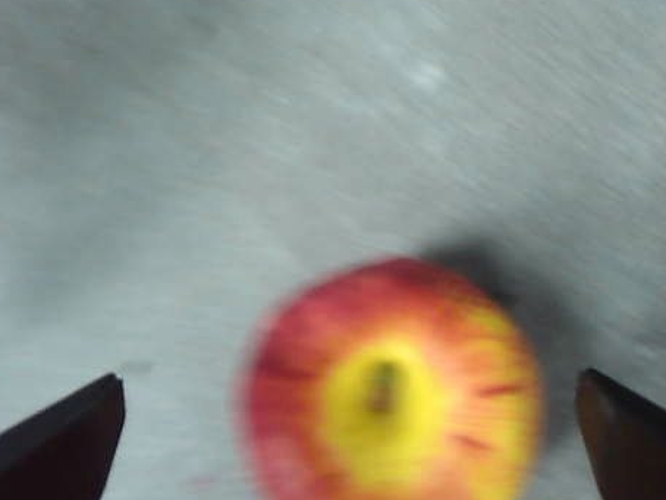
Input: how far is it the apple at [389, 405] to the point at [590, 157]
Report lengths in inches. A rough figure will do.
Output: That's roughly 4 in.
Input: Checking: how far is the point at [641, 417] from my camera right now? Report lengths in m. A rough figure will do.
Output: 0.10 m from the camera.
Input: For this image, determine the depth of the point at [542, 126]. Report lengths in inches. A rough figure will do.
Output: I'd say 8 in.
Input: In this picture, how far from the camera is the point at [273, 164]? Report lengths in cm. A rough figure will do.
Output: 22 cm, roughly.
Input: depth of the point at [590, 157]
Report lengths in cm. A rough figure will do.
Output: It's 20 cm away.
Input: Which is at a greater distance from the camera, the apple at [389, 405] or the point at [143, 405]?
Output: The point at [143, 405] is deeper.
